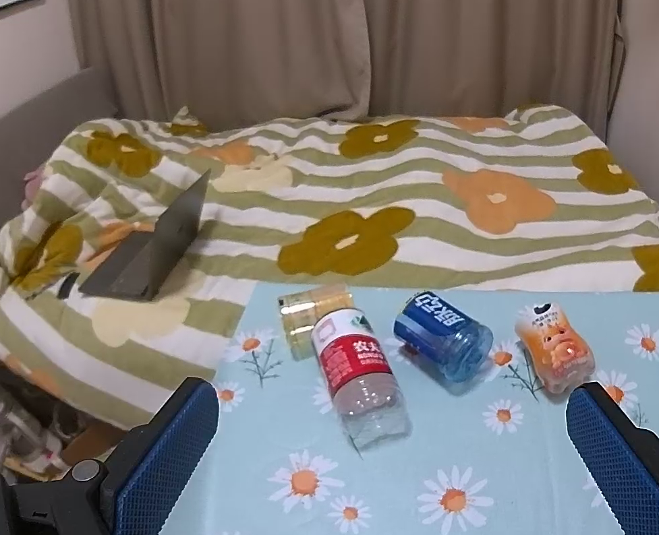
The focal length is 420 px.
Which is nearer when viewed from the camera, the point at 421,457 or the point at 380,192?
the point at 421,457

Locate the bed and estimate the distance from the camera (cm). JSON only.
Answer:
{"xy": [398, 203], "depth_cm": 96.2}

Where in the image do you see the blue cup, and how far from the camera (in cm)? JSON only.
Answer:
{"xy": [443, 339], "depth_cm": 38.2}

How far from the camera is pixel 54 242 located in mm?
993

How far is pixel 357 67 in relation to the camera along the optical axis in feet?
4.380

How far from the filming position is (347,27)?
124.9cm

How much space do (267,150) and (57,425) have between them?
3.617 ft

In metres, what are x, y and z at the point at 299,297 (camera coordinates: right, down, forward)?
(-0.032, 0.032, 0.447)

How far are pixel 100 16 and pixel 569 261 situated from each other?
190.6cm

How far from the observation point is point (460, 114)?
5.018 ft

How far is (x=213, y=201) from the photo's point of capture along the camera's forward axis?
110.9cm

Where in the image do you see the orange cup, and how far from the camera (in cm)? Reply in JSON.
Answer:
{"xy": [556, 354], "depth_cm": 34.6}

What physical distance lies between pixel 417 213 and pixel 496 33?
37.89 inches

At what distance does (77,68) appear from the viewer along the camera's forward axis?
4.723 feet

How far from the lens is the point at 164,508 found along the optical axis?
8.0cm

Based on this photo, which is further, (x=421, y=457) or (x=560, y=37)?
(x=560, y=37)

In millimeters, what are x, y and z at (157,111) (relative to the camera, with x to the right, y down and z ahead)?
(-779, -673, 1640)

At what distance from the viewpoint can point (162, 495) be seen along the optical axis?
8.0cm

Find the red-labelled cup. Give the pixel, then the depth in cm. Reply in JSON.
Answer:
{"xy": [359, 381], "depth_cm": 35.7}

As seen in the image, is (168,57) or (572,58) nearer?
(572,58)

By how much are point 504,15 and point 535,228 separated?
38.21 inches
